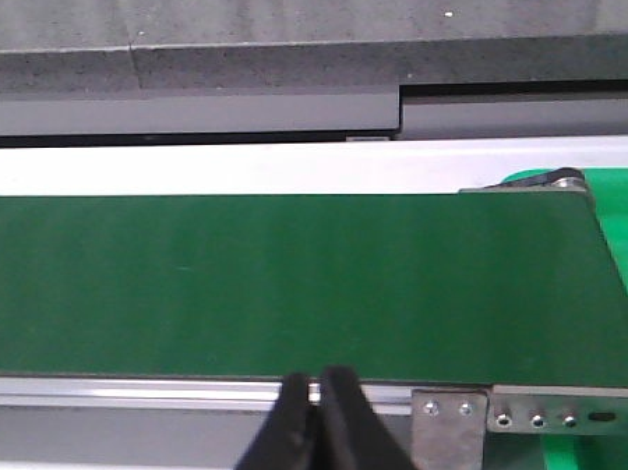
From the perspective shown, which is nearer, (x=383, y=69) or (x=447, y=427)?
(x=447, y=427)

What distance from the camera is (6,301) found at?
376mm

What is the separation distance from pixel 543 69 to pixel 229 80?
0.26 metres

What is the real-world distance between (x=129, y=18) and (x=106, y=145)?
0.12m

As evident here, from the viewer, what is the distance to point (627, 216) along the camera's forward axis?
50.2 centimetres

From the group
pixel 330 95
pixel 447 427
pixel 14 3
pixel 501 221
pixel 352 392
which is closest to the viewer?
pixel 352 392

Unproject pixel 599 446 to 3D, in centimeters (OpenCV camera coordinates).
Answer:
(14.8, 11.0, 35.9)

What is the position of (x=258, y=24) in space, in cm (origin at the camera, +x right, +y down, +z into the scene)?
(-4.7, -18.1, 59.3)

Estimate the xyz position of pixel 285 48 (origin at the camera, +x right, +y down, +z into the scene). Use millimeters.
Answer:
(-23, -152, 561)

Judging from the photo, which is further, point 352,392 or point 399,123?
point 399,123

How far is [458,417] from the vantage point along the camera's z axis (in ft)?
1.05

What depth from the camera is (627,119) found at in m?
0.60

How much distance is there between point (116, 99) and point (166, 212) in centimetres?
22.9

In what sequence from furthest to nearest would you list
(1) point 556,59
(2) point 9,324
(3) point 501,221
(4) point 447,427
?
(1) point 556,59
(3) point 501,221
(2) point 9,324
(4) point 447,427

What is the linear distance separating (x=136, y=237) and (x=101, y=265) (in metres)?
0.03

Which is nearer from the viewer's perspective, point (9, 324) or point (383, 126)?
point (9, 324)

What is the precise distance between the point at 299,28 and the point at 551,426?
1.292 feet

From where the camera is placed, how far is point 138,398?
0.34 metres

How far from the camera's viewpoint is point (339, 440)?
8.9cm

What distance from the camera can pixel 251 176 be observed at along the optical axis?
58.3cm

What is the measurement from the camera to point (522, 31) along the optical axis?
1.794 feet

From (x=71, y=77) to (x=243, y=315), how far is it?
0.34 m

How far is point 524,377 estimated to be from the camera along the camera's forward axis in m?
0.31
